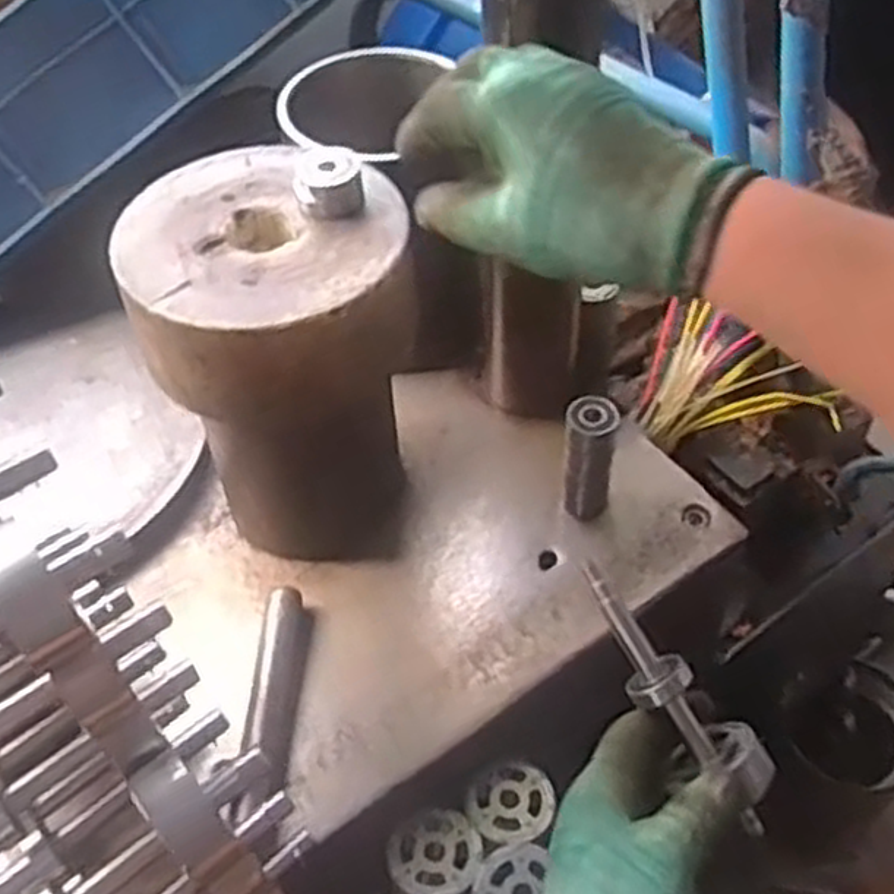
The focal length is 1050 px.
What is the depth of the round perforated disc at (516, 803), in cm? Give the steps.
Edges: (464, 805), (556, 804)
Real span ≈ 5.4 cm
Span in pixels = √((556 − 464)² + (805 − 804)²) = 92 px
Depth = focal length × real span ÷ span in pixels = 1050 × 5.4 ÷ 92 = 61.6 cm
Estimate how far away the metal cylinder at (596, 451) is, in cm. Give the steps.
Edges: (594, 395), (591, 523)
Real span ≈ 8.1 cm
Span in pixels = √((594 − 591)² + (523 − 395)²) = 128 px
Depth = focal length × real span ÷ span in pixels = 1050 × 8.1 ÷ 128 = 66.4 cm
